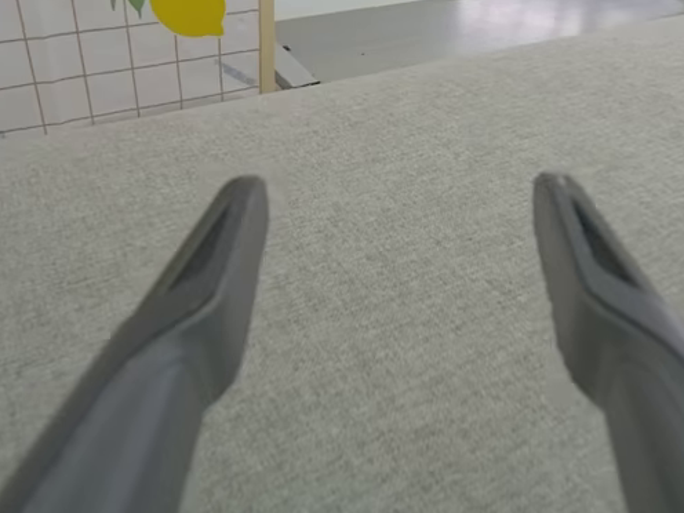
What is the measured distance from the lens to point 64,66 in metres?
0.657

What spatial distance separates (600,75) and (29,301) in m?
0.249

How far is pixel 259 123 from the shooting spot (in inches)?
9.45

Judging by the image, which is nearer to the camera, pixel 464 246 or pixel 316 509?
pixel 316 509

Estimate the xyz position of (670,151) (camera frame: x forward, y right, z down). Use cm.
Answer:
(24.8, 12.4, -3.9)

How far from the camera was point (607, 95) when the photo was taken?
281 millimetres

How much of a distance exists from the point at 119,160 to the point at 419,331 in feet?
0.373

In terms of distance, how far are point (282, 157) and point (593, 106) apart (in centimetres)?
13.6

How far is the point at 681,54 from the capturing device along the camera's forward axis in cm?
32.9

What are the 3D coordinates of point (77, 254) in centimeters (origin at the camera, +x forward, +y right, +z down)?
(18.2, -6.9, -0.1)

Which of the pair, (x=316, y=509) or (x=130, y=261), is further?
(x=130, y=261)

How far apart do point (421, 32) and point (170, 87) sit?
18.88 inches

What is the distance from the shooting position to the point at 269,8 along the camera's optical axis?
71.1cm

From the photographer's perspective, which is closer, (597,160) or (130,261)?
(130,261)

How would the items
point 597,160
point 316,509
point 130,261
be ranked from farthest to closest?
1. point 597,160
2. point 130,261
3. point 316,509

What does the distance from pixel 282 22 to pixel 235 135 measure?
0.738 metres

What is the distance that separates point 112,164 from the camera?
215 mm

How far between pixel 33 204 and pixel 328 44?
2.742 feet

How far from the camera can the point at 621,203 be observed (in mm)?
218

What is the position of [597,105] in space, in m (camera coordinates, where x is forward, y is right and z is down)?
(0.274, 0.106, -0.063)

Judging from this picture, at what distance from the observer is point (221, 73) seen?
0.737 metres

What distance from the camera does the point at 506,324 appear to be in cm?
17.2

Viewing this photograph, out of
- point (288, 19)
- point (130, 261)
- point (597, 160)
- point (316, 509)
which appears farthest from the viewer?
point (288, 19)
